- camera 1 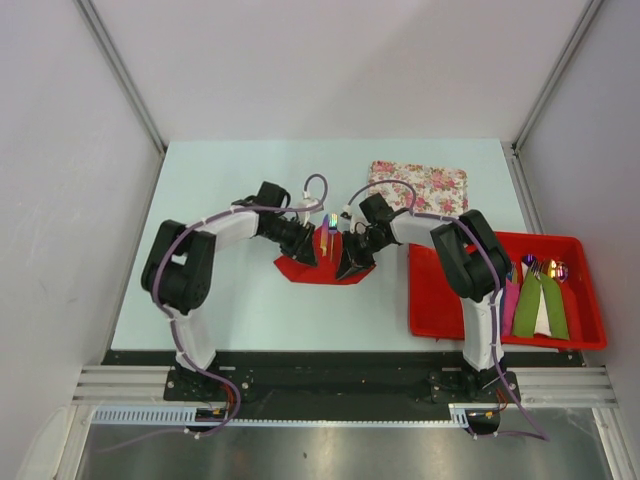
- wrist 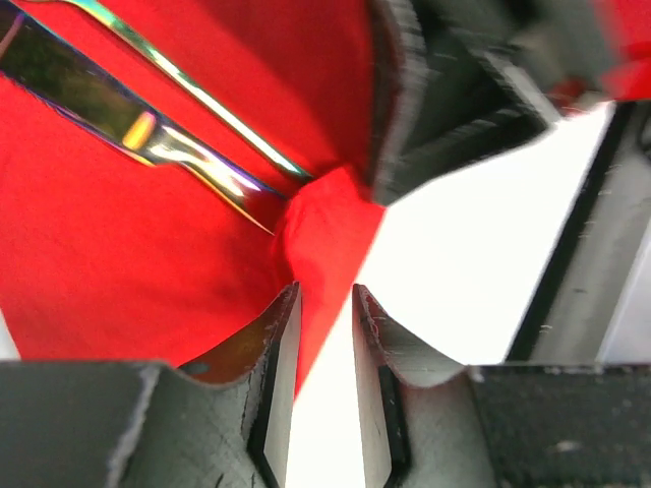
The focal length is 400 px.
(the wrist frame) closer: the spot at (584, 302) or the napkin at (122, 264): The napkin at (122, 264)
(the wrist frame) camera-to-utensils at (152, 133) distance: 14.1 cm
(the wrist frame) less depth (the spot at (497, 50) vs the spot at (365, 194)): The spot at (497, 50)
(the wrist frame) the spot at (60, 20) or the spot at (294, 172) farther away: The spot at (294, 172)
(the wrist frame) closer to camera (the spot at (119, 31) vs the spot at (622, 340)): The spot at (119, 31)
